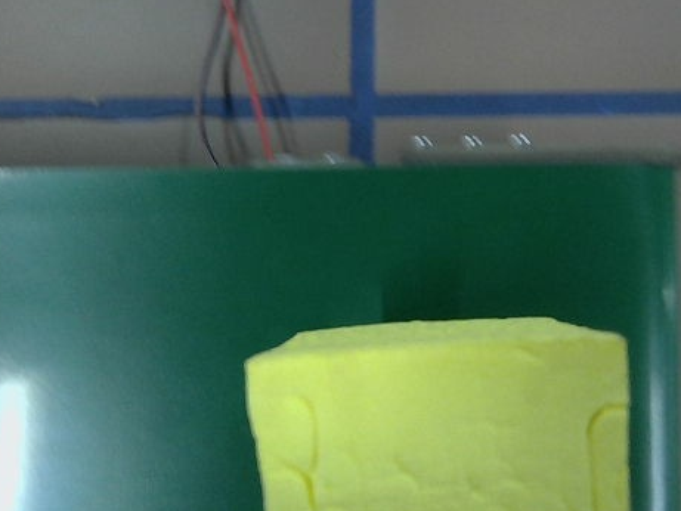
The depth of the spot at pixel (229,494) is 7.6in.
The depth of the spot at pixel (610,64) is 10.1in.
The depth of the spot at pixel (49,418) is 7.9in.
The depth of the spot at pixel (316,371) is 4.4in.
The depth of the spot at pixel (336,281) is 7.6in.
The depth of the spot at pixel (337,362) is 4.4in.
